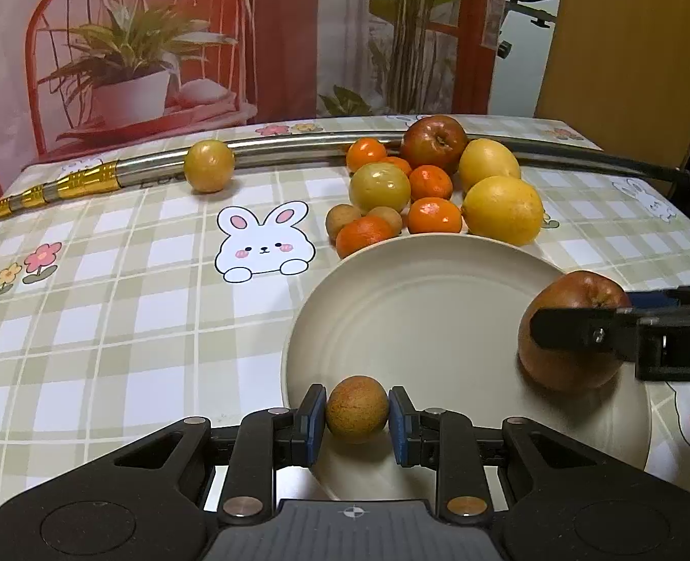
Question: Point (476, 124) — depth (inches)?
Answer: 19.7

Question: What's the range from the camera to point (221, 248) (inches)?
Answer: 10.3

Question: Who's closer to the camera, point (443, 33) or point (534, 211)?
Answer: point (534, 211)

Question: Ranking point (214, 268) and point (321, 173) by distance from the camera, which comes out farther?
Answer: point (321, 173)

